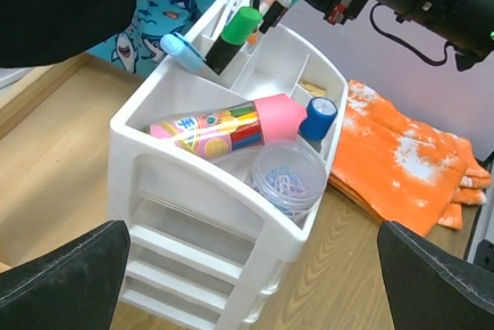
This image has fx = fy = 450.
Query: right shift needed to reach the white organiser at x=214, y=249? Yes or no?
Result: No
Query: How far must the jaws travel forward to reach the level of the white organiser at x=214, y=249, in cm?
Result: 12.7 cm in the pointing direction.
